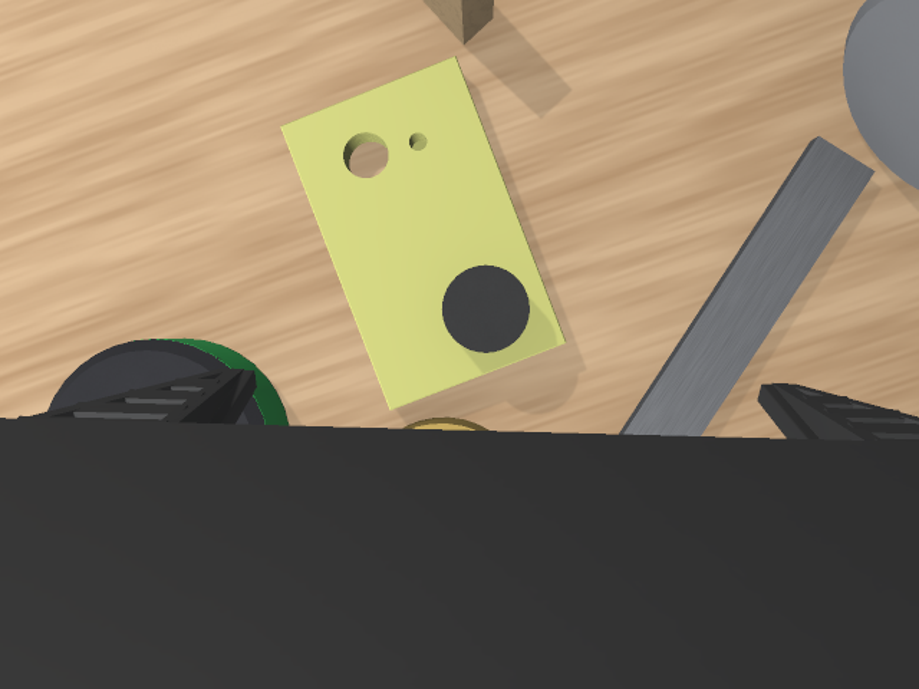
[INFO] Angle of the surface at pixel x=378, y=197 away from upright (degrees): 90
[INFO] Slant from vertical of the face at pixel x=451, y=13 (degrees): 0
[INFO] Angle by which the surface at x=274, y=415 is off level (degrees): 90
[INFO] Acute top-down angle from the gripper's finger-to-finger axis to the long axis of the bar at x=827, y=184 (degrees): 59
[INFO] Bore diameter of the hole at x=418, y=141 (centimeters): 0.7
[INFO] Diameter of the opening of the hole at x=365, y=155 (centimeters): 1.8
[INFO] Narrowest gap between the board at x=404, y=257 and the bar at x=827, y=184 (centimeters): 3.9
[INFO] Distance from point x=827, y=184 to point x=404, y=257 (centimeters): 16.6
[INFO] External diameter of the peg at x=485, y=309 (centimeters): 3.2
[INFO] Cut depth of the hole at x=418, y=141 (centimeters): 1.1
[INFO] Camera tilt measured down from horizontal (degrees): 88
